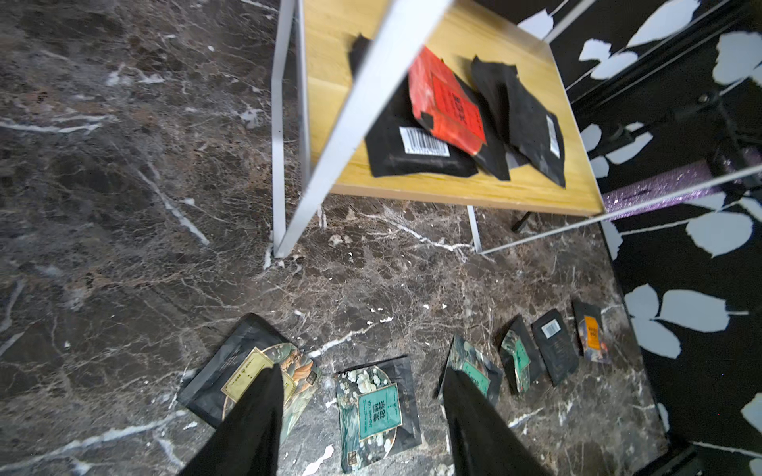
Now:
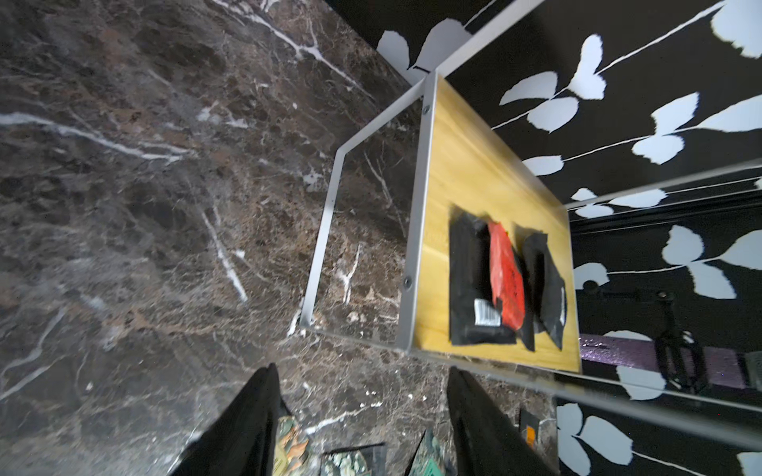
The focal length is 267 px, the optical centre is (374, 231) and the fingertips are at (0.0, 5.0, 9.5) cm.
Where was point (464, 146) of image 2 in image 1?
out of view
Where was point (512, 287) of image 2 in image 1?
[455, 109]
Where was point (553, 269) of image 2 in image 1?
[527, 97]
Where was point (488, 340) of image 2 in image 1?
[432, 171]
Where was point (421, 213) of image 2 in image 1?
[299, 45]
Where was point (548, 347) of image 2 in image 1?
[543, 185]
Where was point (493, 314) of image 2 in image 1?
[433, 143]
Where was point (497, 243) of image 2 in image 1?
[419, 63]
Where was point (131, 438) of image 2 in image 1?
[123, 384]
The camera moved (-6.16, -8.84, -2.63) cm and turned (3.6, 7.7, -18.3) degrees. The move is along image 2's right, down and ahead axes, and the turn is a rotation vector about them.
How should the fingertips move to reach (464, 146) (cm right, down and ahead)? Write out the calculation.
Match in image 1: out of view, so can't triangulate
Estimated depth: about 22.5 cm
Right of the camera: about 7.6 cm
Down from the camera: about -6.7 cm
Offset = (right, down, depth) - fingertips = (7.6, -6.7, 22.5) - (0.0, 5.0, 9.5) = (7.6, -11.7, 13.0) cm
Is that point where the fingertips would close? no
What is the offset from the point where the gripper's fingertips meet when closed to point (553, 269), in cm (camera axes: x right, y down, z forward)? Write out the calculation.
Match in image 1: (527, 97)
Lens distortion: small, but non-square pixels can throw off triangulation
Estimated depth: about 26.7 cm
Right of the camera: about 18.0 cm
Down from the camera: about 3.6 cm
Offset = (right, down, depth) - fingertips = (18.0, 3.6, 26.7) - (0.0, 5.0, 9.5) = (18.0, -1.4, 17.2) cm
Is that point where the fingertips would close? no
